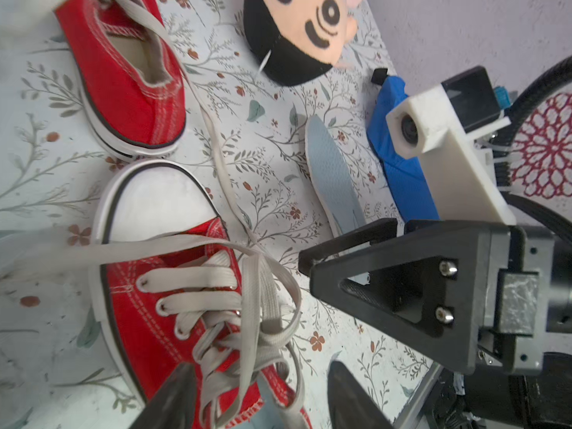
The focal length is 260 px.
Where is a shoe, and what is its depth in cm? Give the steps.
Location: (132, 90)
Opposite edges: (80, 88), (177, 58)
Apparent span = √((177 - 80)² + (88 - 58)²) = 102 px
Real span ≈ 6.2 cm
Depth = focal length × real span / apparent span = 260 × 6.2 / 102 = 15.8 cm
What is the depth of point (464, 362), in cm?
11.8
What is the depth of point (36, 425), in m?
0.127
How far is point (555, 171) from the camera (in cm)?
48.5
